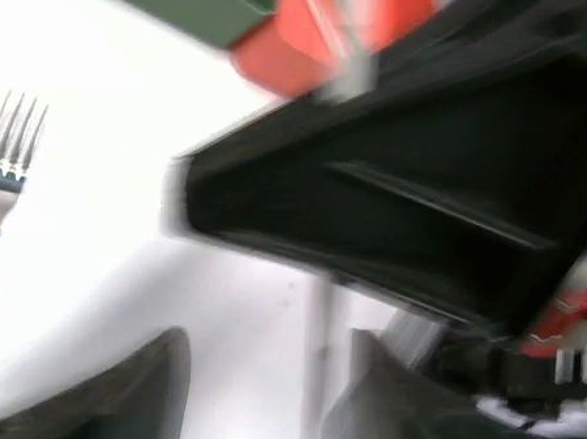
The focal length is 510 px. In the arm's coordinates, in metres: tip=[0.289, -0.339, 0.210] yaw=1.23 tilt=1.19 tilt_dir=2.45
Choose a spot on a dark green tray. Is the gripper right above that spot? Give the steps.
Dark green tray: at (215, 3)
Going straight down, the gripper lands at: (56, 354)
Gap right in the image ≈ 0.066 m
Gap up in the image ≈ 0.233 m
Image right, in the arm's axes = (cos(yaw), sin(yaw)) = (cos(1.23), sin(1.23)) = (0.334, 0.942)
Image up, in the arm's axes = (-sin(yaw), cos(yaw)) = (-0.942, 0.334)
Move = gap right × image right + gap up × image up = 0.066 × (0.334, 0.942) + 0.233 × (-0.942, 0.334) = (-0.197, 0.140) m
New position = tip + move = (0.289, -0.339) + (-0.197, 0.140) = (0.092, -0.199) m
Distance to move = √((-0.197)² + 0.140²) = 0.242 m
Lined up (within 0.02 m)? 0.242 ≥ 0.02, so no
